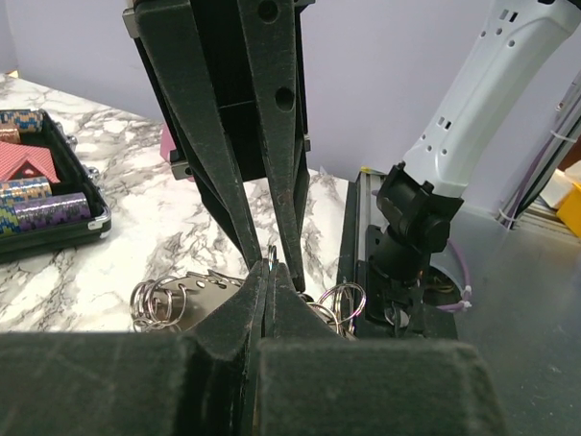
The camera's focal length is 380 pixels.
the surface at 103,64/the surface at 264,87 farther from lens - The surface at 103,64.
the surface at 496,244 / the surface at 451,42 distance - 0.35 metres.
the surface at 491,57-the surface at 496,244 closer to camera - The surface at 491,57.
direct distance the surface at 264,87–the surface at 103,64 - 0.73 metres.
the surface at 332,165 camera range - 0.76 metres.
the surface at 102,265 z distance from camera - 0.40 metres.
